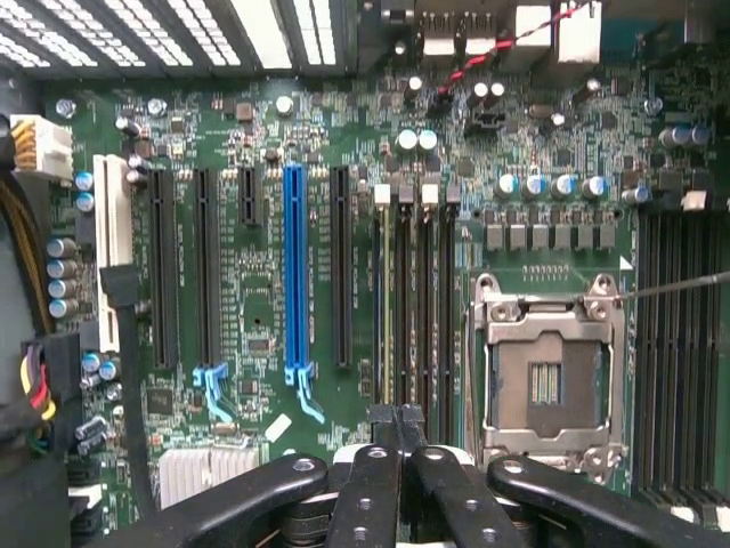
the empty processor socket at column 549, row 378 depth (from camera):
21.1 centimetres
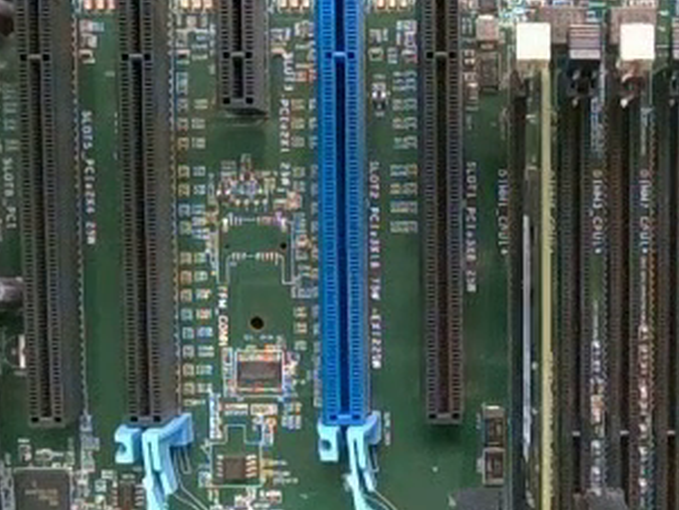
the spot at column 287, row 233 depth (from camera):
19.5 centimetres
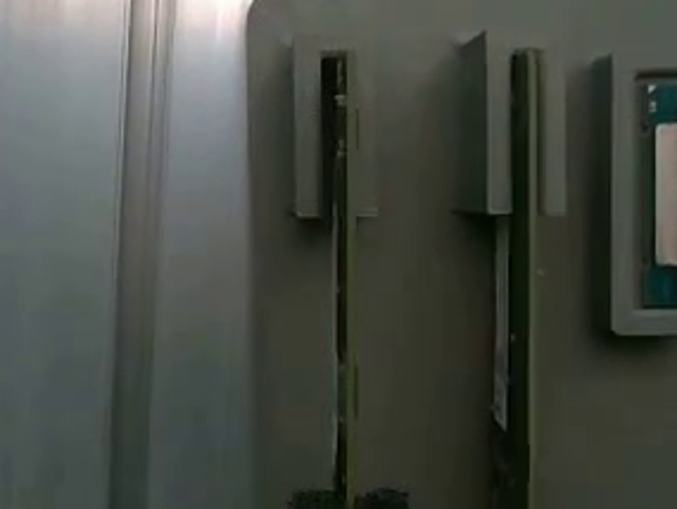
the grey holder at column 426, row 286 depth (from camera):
20.0 centimetres
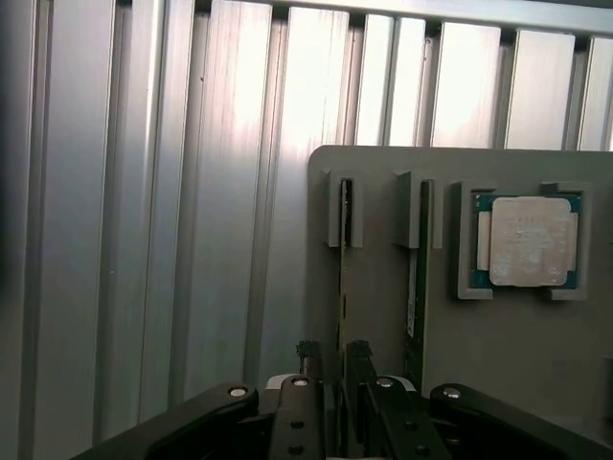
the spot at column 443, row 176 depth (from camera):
19.0 centimetres
